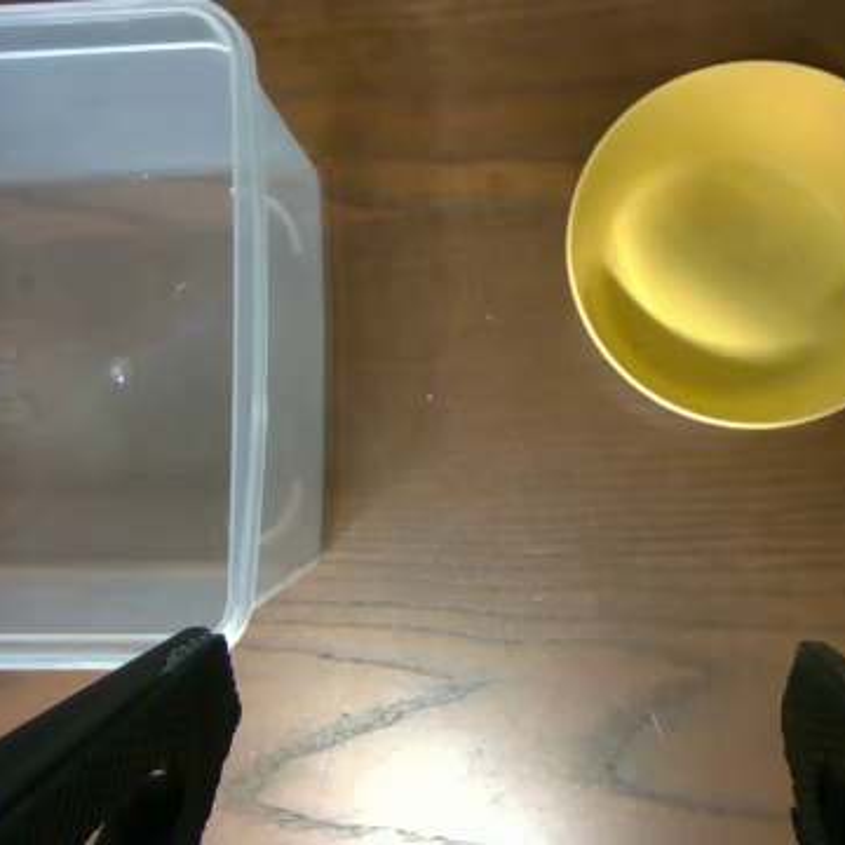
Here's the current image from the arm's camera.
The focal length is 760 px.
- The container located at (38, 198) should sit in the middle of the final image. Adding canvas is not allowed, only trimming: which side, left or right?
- Right.
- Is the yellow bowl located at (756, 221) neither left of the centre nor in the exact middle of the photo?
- Yes.
